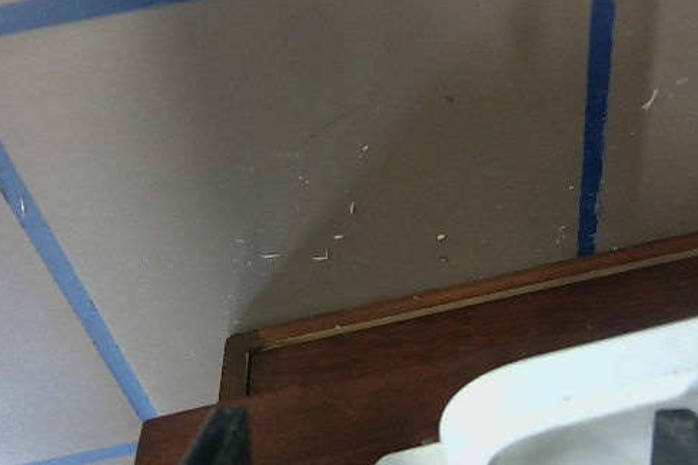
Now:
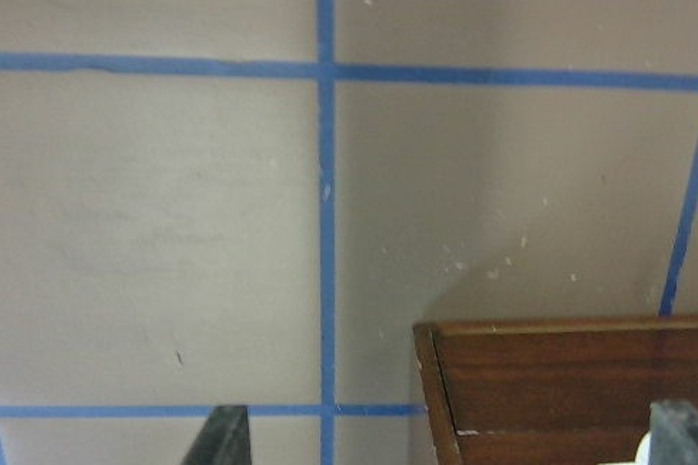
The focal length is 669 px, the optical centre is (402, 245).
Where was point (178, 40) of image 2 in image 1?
out of view
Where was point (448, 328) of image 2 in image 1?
[274, 337]
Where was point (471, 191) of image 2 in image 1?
[244, 155]
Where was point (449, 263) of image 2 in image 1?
[252, 256]
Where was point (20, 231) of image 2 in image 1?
out of view
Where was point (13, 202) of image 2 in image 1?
out of view
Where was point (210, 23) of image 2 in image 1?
out of view
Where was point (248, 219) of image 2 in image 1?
out of view
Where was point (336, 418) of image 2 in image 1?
hidden
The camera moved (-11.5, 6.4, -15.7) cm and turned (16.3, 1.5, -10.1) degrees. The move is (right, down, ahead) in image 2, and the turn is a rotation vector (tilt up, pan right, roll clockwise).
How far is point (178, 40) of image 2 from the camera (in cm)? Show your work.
Same point in image 1: out of view, so can't triangulate
Depth ≈ 37.8 cm
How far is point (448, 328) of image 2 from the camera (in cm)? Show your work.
Same point in image 1: (274, 337)
Lens distortion: small
With the camera's turn undone = (274, 337) rotated by (-16.3, -1.5, 10.1) degrees = (212, 516)
Parallax in x = 212 − 448 = -236 px
Pixels from centre = 212 − 402 = -190 px
Depth = (focal length × move right − pixels from centre × move ahead) ÷ parallax = (669 × (-11.5) − (-190) × (-15.7)) ÷ (-236) = (-7693.5 − 2983) ÷ (-236) = -10676.5 ÷ (-236) = 45.2 cm
